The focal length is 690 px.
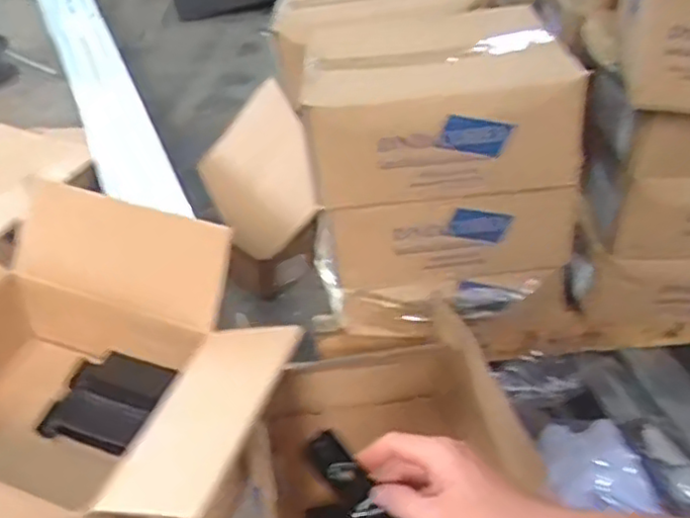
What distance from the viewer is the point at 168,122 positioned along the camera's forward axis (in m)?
1.881

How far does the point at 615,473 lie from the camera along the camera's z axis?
84.3cm

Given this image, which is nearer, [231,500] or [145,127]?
[231,500]

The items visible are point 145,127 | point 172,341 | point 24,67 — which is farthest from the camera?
point 24,67

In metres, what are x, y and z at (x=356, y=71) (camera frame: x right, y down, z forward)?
(0.013, -0.228, 0.844)

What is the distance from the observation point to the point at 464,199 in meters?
0.832

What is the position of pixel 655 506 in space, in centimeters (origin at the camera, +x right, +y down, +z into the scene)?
(36.8, 29.3, 82.9)

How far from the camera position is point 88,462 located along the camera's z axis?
2.869 ft

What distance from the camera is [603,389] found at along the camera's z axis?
1.032 meters

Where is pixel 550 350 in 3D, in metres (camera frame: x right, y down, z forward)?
(0.318, 0.142, 1.083)

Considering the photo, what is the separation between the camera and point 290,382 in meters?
1.025

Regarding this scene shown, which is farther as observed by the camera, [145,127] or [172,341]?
[145,127]

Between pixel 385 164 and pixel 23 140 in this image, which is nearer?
pixel 385 164

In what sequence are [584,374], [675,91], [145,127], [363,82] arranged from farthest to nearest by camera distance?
[145,127] > [584,374] > [363,82] > [675,91]

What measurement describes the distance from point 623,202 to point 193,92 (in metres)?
1.331

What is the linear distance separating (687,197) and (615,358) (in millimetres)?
283

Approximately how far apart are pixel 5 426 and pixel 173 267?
0.303 m

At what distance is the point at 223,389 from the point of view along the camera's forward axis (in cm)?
77.3

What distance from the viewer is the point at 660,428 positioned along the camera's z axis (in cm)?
91.0

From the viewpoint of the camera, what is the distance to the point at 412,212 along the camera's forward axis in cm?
85.3

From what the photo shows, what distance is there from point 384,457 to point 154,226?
1.568 ft

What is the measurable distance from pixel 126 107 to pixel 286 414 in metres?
0.787

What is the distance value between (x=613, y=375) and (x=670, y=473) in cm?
18.8
